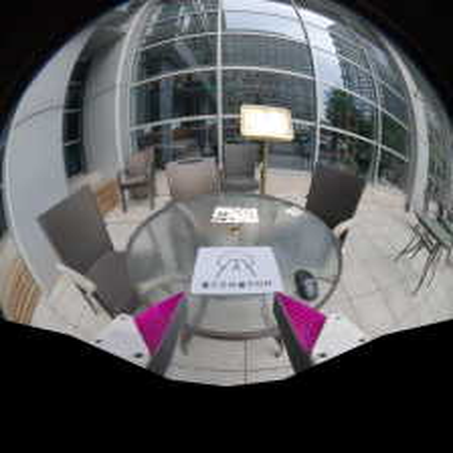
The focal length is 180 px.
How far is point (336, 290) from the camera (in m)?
1.295
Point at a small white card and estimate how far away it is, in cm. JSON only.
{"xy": [235, 215], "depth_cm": 87.1}
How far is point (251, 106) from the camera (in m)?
1.239
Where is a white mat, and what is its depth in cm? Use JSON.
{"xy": [241, 274], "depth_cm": 53.1}
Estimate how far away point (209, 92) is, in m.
2.435
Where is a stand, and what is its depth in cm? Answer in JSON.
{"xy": [263, 126], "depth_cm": 123.3}
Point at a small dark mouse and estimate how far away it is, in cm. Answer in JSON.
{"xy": [304, 282], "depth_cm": 44.1}
